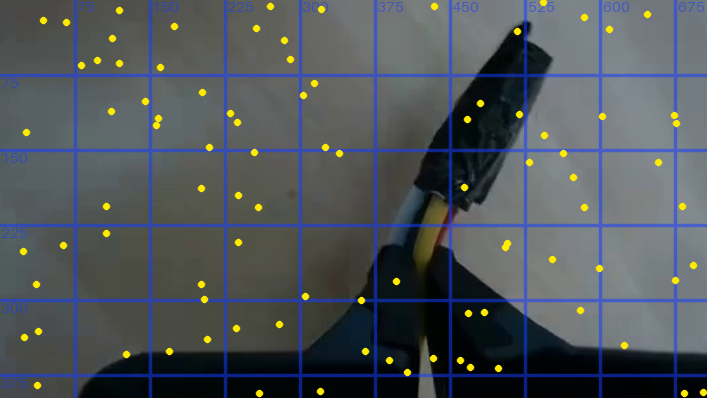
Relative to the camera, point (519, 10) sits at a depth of 15 centimeters.
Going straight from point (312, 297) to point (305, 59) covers 7 centimeters.
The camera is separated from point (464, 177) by 10 centimeters.
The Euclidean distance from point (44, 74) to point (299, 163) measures 6 centimeters.
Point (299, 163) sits 12 centimeters from the camera.
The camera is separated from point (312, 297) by 12 centimeters.
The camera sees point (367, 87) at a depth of 12 centimeters.
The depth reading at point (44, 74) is 10 centimeters.
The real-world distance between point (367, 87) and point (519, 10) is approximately 7 centimeters.
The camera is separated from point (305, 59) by 11 centimeters.
